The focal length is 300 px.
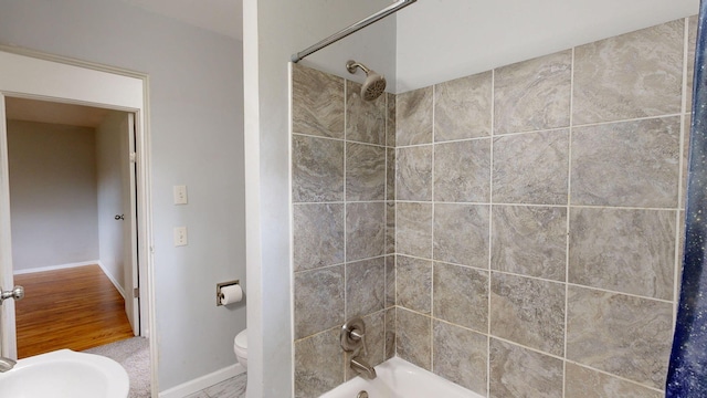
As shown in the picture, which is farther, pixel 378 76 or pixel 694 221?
pixel 378 76

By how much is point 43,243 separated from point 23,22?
182 inches

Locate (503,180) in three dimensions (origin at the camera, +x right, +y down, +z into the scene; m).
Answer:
(0.58, -0.07, 1.15)

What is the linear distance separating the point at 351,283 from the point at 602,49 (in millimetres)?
1226

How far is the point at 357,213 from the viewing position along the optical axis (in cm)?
134

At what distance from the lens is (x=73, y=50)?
1560mm

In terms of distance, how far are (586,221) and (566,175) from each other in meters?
0.17

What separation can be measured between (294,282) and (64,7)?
1855 millimetres

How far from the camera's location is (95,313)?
311cm

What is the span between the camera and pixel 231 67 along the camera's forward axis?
212 centimetres

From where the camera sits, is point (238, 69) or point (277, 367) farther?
point (238, 69)

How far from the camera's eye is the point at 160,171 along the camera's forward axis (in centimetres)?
182

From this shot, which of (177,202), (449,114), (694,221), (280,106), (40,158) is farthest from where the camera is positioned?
(40,158)

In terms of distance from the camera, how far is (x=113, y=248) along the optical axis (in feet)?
13.4

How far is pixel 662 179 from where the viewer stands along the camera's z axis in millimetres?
849

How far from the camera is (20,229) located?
432cm

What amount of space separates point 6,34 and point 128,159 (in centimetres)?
135

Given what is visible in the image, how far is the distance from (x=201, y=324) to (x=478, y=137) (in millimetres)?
2063

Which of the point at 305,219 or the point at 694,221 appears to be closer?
the point at 694,221

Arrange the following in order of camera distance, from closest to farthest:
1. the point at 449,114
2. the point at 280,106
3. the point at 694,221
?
1. the point at 694,221
2. the point at 280,106
3. the point at 449,114

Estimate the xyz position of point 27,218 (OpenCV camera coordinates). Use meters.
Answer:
(-4.81, 0.28, 4.35)

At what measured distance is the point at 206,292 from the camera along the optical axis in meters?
2.02

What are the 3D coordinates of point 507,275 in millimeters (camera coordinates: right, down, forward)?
(599, 299, 1148)
